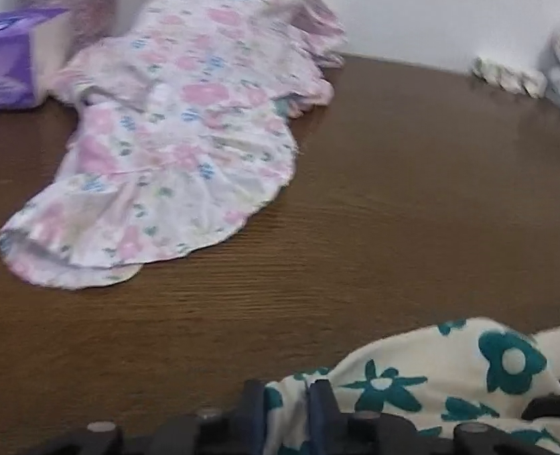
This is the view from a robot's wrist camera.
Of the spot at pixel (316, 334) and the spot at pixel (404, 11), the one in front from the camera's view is the spot at pixel (316, 334).
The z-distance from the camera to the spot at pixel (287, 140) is 31 cm.
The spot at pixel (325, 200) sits 30 cm from the camera.
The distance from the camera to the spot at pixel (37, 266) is 21 cm.
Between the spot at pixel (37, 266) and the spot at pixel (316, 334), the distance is 13 cm.
